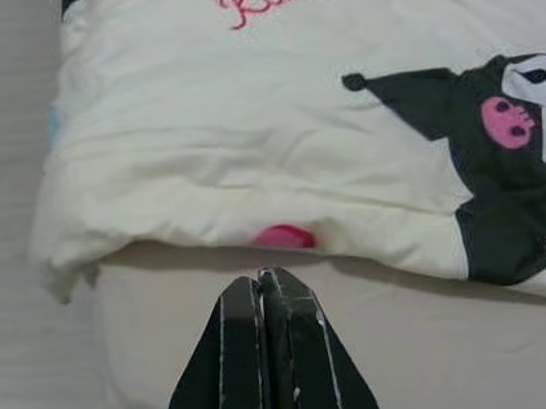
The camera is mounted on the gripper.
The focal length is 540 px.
farthest of the point at (180, 132) and the point at (137, 7) - the point at (137, 7)
range to the point at (249, 102) - 417 mm
measured depth of the point at (364, 258) - 411 mm
the point at (249, 102) to the point at (373, 130) dist - 95 mm
real distance the point at (364, 258) to the point at (542, 106) - 168 mm
